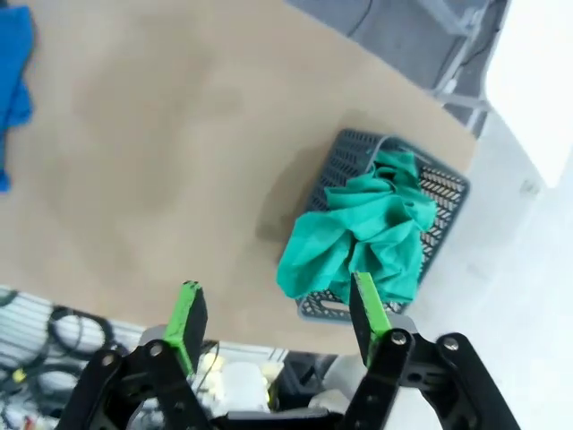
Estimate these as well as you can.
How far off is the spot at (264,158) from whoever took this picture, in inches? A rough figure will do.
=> The spot at (264,158) sits about 19 in away.
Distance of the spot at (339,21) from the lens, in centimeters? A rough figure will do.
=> Depth: 126 cm.
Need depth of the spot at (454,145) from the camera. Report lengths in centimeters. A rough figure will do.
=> Roughly 60 cm.
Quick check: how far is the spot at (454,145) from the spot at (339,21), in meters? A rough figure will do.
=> That's roughly 1.00 m.
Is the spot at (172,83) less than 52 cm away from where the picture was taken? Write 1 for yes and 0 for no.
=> 1
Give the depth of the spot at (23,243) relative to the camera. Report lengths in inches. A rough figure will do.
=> 16 in.
